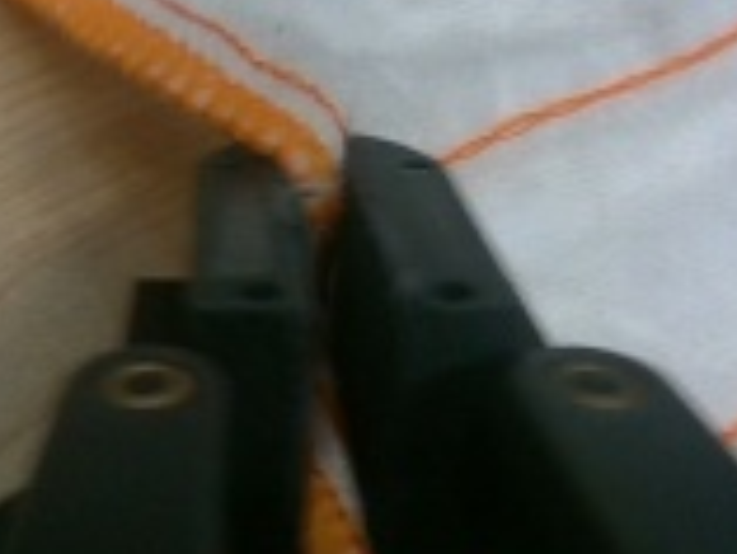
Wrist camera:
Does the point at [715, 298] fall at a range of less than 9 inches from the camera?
yes
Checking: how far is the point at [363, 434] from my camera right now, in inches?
3.4 inches
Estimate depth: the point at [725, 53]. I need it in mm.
147 millimetres
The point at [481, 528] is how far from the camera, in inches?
3.1 inches
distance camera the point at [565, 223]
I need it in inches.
5.1 inches
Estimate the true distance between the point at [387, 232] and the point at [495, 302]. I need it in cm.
1.2 centimetres
